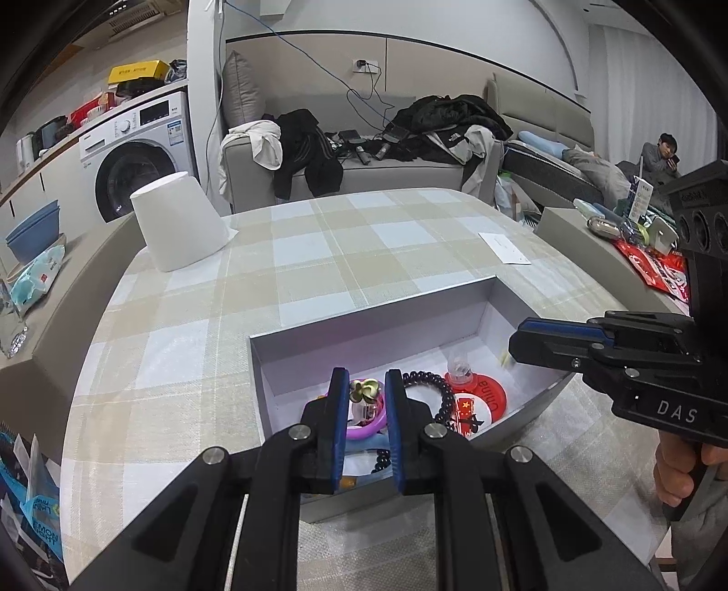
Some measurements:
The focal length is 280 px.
Where in the image can you see a white paper slip? Answer in JSON. Answer: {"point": [504, 247]}
Which is farther from the spot the photo was taken from, the spot at pixel (149, 305) or the spot at pixel (186, 348)? Answer in JSON. Answer: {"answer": "spot at pixel (149, 305)"}
The shallow grey jewelry box near (364, 318) — depth, in centimeters? Answer in JSON. Answer: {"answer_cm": 17.6}
